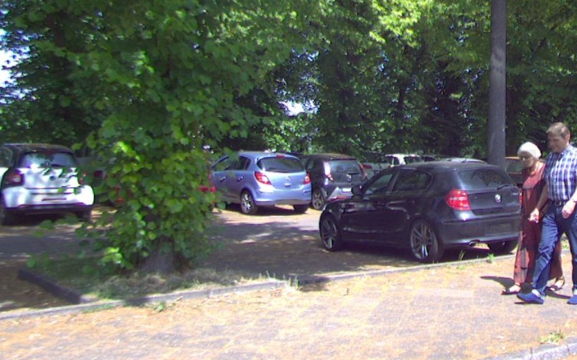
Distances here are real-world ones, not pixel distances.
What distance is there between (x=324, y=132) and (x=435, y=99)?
3196 centimetres

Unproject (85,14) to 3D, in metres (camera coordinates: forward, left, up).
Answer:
(8.14, 2.20, 1.79)

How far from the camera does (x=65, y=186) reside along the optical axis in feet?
23.9

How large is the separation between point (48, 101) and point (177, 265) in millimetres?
11289

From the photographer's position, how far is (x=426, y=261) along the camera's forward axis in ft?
31.4

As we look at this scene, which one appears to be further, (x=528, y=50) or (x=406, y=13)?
(x=528, y=50)

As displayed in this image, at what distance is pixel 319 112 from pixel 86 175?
1685 centimetres

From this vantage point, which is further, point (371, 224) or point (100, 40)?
point (371, 224)

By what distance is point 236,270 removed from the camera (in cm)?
924

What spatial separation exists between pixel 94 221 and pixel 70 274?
848 mm

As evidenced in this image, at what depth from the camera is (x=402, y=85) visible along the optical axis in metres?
38.0

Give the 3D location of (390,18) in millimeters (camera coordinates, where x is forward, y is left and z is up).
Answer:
(18578, -2818, 4269)

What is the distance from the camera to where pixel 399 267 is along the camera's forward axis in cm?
886

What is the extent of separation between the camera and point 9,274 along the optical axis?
979cm

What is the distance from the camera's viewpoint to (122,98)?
7765 mm

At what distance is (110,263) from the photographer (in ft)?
25.6

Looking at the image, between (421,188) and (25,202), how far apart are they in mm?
8481

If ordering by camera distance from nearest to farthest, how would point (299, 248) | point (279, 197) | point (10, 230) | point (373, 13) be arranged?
point (299, 248) < point (10, 230) < point (279, 197) < point (373, 13)

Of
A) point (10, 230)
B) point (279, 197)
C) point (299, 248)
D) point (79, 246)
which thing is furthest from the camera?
point (279, 197)

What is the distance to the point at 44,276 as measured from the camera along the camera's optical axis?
27.0 feet

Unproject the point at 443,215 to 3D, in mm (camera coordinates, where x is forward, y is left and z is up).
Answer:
(9363, -2162, -481)

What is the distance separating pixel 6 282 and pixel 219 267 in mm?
2473

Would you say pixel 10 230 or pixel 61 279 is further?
pixel 10 230
